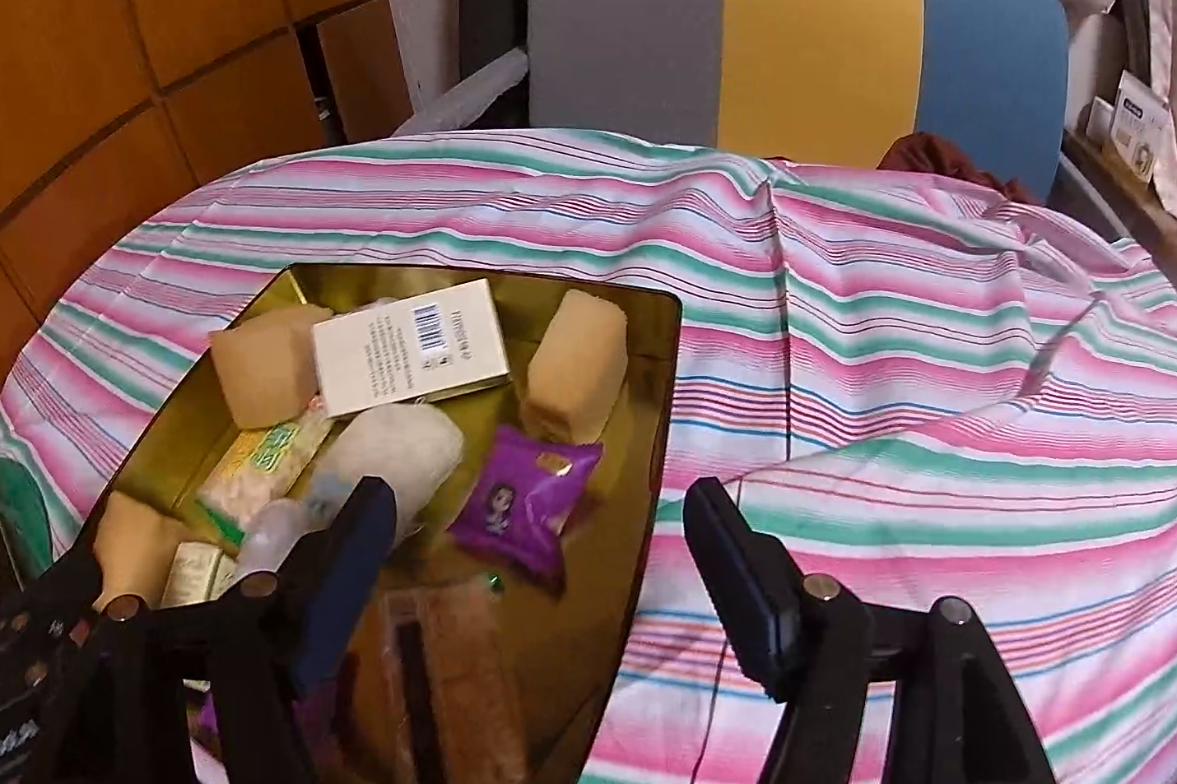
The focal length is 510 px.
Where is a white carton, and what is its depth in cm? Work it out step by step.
Location: (409, 356)
Opposite edges: (397, 301), (418, 398)
Span in the image = √((418 − 397)² + (398 − 301)²) = 99 px
Real span ≈ 5.1 cm
Depth = focal length × real span ÷ span in the image = 510 × 5.1 ÷ 99 = 26.3 cm
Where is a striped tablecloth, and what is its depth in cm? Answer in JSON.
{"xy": [919, 430], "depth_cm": 22.1}
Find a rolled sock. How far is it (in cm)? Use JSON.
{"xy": [401, 447], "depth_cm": 22.7}
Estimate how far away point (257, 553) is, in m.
0.185
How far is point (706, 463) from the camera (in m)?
0.241
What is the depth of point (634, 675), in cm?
17.2
